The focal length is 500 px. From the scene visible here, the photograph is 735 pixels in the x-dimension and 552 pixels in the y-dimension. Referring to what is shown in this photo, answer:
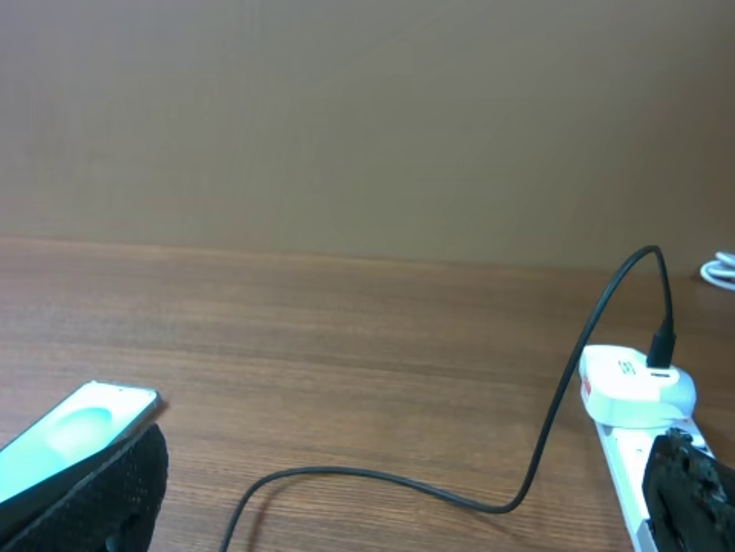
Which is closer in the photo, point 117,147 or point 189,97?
point 189,97

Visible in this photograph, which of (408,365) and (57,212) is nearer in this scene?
(408,365)

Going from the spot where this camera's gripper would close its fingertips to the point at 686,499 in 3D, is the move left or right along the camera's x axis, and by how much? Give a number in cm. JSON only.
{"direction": "right", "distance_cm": 4.5}

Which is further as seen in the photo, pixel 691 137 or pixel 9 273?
pixel 9 273

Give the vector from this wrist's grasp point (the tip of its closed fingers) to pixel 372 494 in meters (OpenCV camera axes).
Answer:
(-0.004, 0.102, 0.217)

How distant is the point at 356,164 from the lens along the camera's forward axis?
0.60m

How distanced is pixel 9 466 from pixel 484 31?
1.789 ft

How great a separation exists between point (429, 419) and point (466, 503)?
0.08 m

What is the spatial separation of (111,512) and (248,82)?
1.854ft

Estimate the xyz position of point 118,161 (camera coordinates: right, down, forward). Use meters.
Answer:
(-0.311, -0.144, 0.647)

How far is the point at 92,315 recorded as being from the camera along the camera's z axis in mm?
525

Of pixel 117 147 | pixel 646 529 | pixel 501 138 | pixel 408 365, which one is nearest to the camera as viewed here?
pixel 646 529

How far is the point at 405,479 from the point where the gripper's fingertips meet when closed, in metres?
0.25

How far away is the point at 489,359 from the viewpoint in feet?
1.45

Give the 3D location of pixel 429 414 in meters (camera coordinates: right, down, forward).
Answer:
(0.048, 0.106, 0.378)

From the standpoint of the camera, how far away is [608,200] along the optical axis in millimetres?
566

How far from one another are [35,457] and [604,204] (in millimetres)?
584

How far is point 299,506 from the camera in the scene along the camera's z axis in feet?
1.00

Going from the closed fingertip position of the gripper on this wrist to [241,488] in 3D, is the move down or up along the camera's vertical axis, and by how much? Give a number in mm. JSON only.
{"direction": "down", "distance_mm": 100}

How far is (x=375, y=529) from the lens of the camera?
0.949ft

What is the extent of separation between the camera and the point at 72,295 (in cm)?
56.9

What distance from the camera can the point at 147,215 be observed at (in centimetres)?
67.4

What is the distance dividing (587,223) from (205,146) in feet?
1.55

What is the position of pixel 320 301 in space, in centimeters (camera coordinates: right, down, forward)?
(-4.9, 2.7, 54.4)

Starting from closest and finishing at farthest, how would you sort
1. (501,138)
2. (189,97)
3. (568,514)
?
(568,514) → (501,138) → (189,97)

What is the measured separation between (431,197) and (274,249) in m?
0.22

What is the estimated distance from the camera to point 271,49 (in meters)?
0.56
